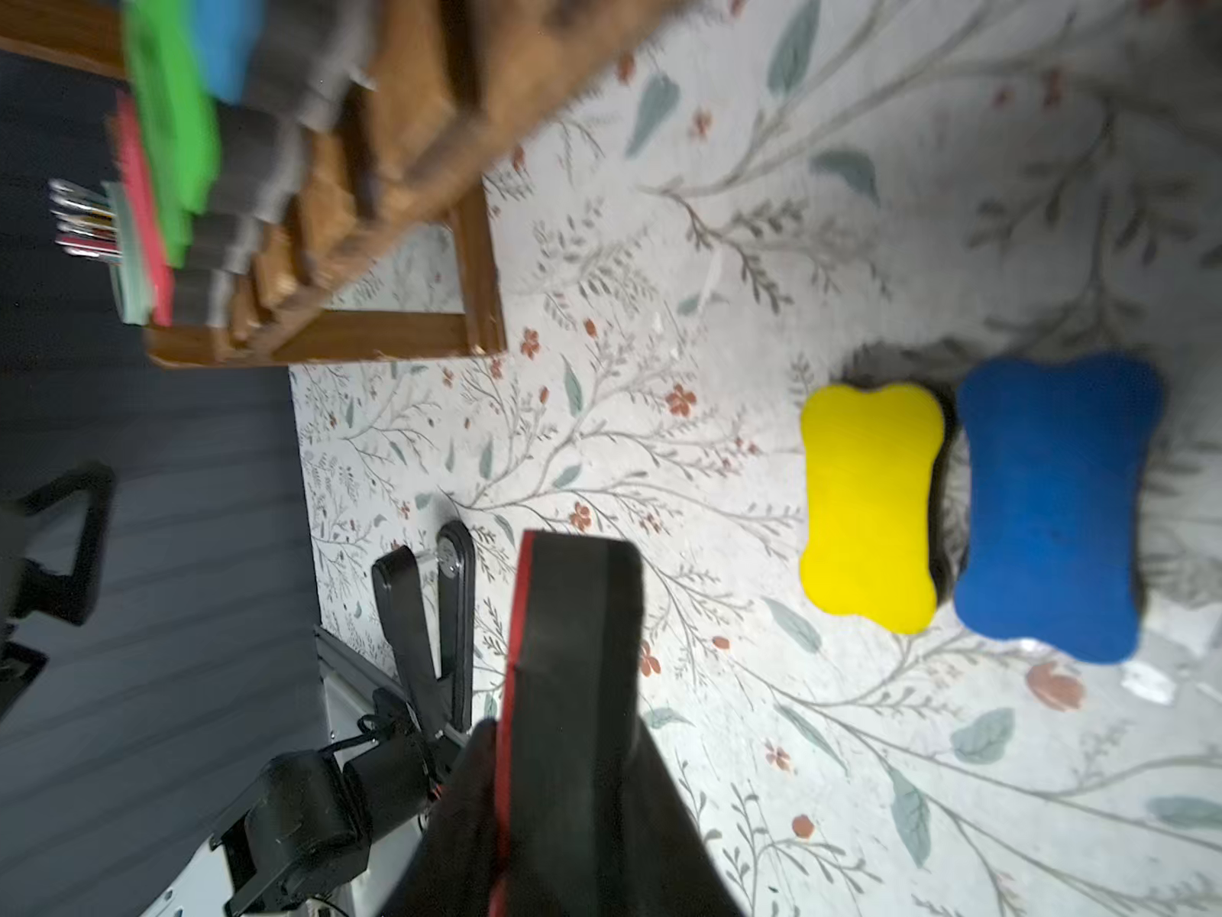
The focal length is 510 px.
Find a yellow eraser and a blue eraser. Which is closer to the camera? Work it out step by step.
Yellow eraser: pixel (870, 434), depth ≈ 15.5 cm
Blue eraser: pixel (1058, 425), depth ≈ 12.3 cm
Compare the depths: 12.3 < 15.5
Closer to the camera: blue eraser
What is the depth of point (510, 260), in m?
0.299
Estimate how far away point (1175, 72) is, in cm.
11.8
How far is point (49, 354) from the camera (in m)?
0.519
